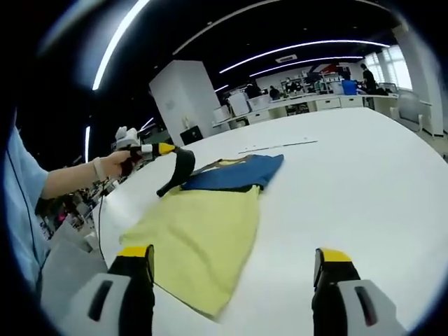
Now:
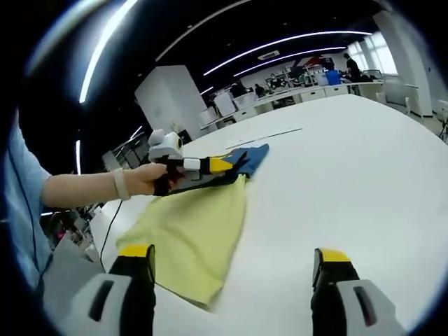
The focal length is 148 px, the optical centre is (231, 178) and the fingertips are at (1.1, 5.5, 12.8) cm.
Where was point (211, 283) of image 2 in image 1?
[219, 295]
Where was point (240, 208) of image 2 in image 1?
[252, 221]
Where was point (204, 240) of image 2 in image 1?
[212, 249]
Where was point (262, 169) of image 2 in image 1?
[275, 181]
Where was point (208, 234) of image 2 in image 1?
[217, 244]
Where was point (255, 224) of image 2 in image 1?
[266, 239]
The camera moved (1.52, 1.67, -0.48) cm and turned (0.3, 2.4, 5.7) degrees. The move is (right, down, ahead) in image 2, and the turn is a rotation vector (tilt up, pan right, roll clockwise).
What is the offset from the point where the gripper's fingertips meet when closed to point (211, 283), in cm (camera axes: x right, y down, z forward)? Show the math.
Same point in image 1: (219, 295)
Lens distortion: too large to triangulate
Depth ≈ 13.1 cm
Right of the camera ≈ -2.2 cm
Down from the camera ≈ 11.4 cm
From the fingertips = (right, down, depth) - fingertips = (-2.2, 11.4, 13.1) - (1.1, 5.5, 12.8) = (-3.3, 5.9, 0.3) cm
Would closing now pinch that exact spot? no
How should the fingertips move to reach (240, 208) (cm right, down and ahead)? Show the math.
Same point in image 1: (252, 221)
Lens distortion: too large to triangulate
Depth ≈ 22.0 cm
Right of the camera = (x - centre x) * depth / focal length = (240 - 231) * 22.0 / 148 = 1.3 cm
Down from the camera = (y - centre y) * depth / focal length = (208 - 178) * 22.0 / 148 = 4.5 cm
From the fingertips = (right, down, depth) - fingertips = (1.3, 4.5, 22.0) - (1.1, 5.5, 12.8) = (0.2, -1.0, 9.2) cm
Would closing now pinch that exact spot? no
